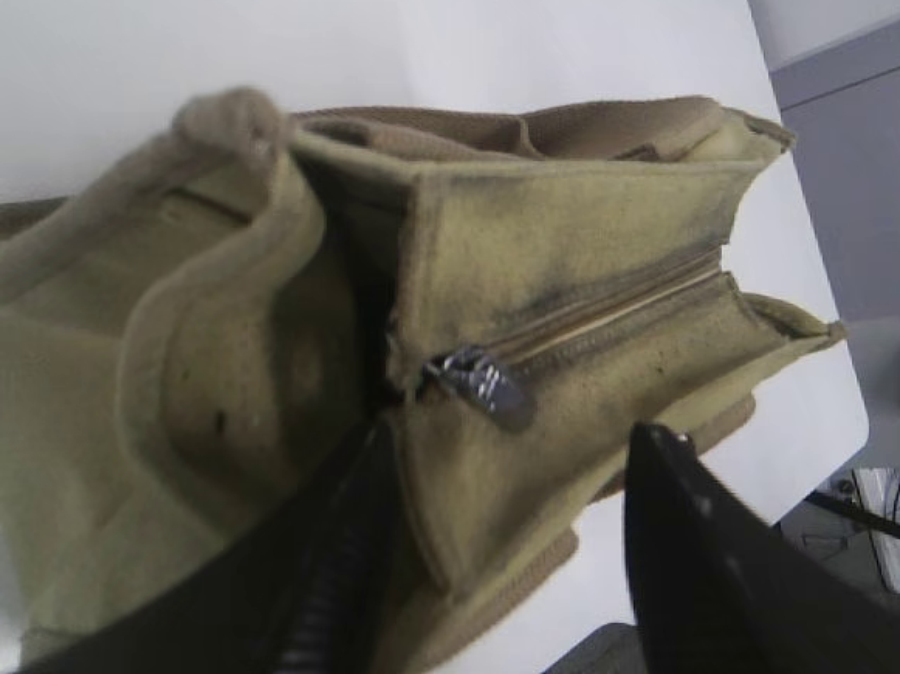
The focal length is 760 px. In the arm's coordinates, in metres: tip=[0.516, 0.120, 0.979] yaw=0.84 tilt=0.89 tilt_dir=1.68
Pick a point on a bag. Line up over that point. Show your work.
Bag: at (498, 282)
Spot straight below the gripper: (461, 476)
Gap right in the image ≈ 0.005 m
Gap up in the image ≈ 0.034 m
Image right, in the arm's axes = (cos(yaw), sin(yaw)) = (cos(0.84), sin(0.84)) = (0.667, 0.745)
Image up, in the arm's axes = (-sin(yaw), cos(yaw)) = (-0.745, 0.667)
Move = gap right × image right + gap up × image up = 0.005 × (0.667, 0.745) + 0.034 × (-0.745, 0.667) = (-0.022, 0.026) m
Goal = tip + move = (0.516, 0.120) + (-0.022, 0.026) = (0.494, 0.146) m
Distance to move = √((-0.022)² + 0.026²) = 0.034 m
Lined up already (within 0.02 m)? 0.034 ≥ 0.02, so no
